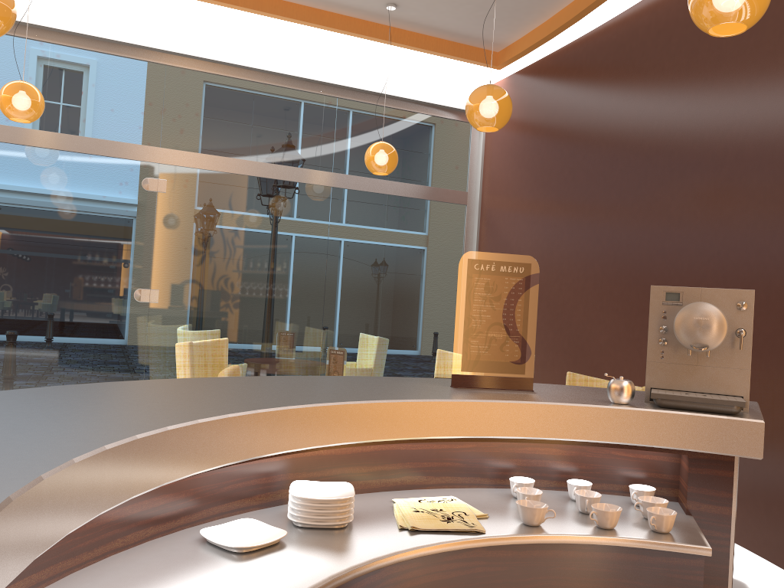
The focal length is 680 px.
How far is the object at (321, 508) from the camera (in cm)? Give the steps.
Edge pixels: (288, 508), (353, 509)
Real size ≈ 15.3 cm
Size in the image = √((353 - 288)² + (509 - 508)²) = 65 px
Distance from the camera = focal length × real size / size in the image = 680 × 15.3 / 65 = 160.1 cm
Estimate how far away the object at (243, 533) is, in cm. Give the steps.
Edge pixels: (200, 533), (286, 532)
Real size ≈ 18.0 cm
Size in the image = √((286 - 200)² + (533 - 532)²) = 86 px
Distance from the camera = focal length × real size / size in the image = 680 × 18.0 / 86 = 142.3 cm
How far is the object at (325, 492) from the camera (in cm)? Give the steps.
Edge pixels: (288, 490), (354, 493)
Real size ≈ 15.4 cm
Size in the image = √((354 - 288)² + (493 - 490)²) = 66 px
Distance from the camera = focal length × real size / size in the image = 680 × 15.4 / 66 = 158.7 cm
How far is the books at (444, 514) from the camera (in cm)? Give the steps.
Edge pixels: (395, 515), (477, 519)
Real size ≈ 19.8 cm
Size in the image = √((477 - 395)² + (519 - 515)²) = 82 px
Distance from the camera = focal length × real size / size in the image = 680 × 19.8 / 82 = 164.2 cm
